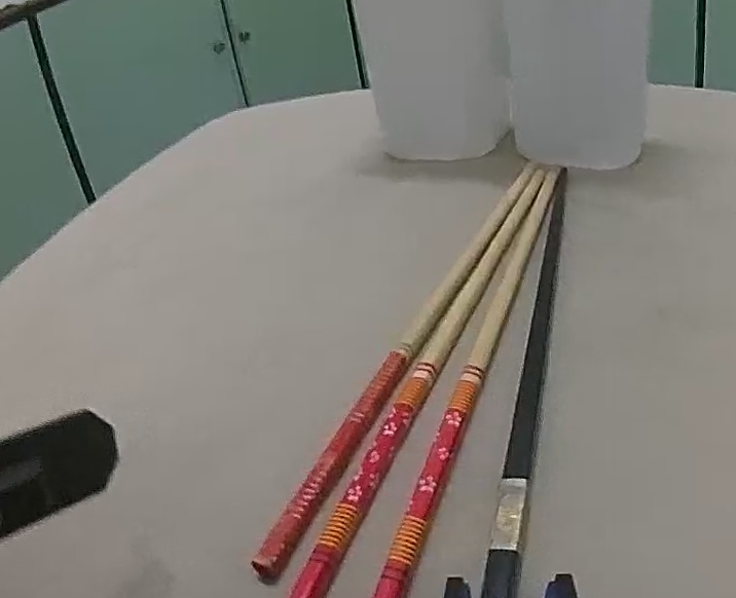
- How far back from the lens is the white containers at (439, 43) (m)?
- 0.298 m.
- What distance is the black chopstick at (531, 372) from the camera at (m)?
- 0.171 m.
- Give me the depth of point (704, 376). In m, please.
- 0.158 m.
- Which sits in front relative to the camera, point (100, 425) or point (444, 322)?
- Point (100, 425).
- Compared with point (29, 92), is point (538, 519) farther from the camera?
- Nope.
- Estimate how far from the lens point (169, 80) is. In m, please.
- 1.539 m.
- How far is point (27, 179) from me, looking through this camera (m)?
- 1.374 m.
